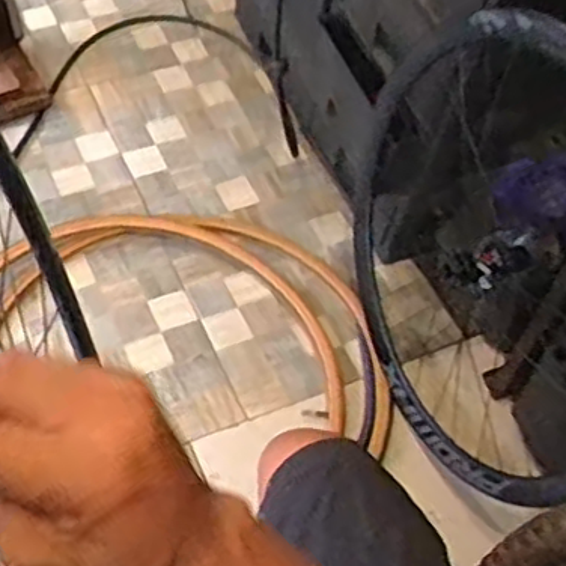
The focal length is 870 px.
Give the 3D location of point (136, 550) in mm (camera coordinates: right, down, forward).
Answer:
(-53, 97, 310)

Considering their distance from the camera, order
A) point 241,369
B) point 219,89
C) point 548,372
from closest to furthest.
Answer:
point 548,372 → point 241,369 → point 219,89

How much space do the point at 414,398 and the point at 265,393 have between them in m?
0.228

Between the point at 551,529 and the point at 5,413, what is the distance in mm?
664

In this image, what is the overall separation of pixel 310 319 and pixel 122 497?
1121 mm

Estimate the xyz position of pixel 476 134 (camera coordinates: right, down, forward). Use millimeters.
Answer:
(263, -202, 1192)

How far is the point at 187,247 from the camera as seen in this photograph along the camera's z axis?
1468mm

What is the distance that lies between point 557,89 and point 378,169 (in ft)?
1.576

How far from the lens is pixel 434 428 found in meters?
1.243

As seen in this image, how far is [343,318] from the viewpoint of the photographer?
55.55 inches

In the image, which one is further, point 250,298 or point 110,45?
point 110,45

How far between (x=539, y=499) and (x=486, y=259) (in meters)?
0.311

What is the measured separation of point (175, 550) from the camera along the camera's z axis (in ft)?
1.068

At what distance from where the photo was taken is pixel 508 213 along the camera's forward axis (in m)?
1.335

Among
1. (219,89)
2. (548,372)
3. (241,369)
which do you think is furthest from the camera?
(219,89)

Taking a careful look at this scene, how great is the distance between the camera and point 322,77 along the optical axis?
1.445 m

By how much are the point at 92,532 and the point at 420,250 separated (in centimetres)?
114.3

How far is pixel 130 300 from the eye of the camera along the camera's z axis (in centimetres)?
138.7

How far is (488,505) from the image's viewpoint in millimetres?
1213

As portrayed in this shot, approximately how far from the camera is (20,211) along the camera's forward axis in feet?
2.450

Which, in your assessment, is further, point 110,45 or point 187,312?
point 110,45

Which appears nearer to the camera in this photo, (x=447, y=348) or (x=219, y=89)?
(x=447, y=348)

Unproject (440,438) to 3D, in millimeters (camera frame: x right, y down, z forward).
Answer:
(224, 222, 1231)
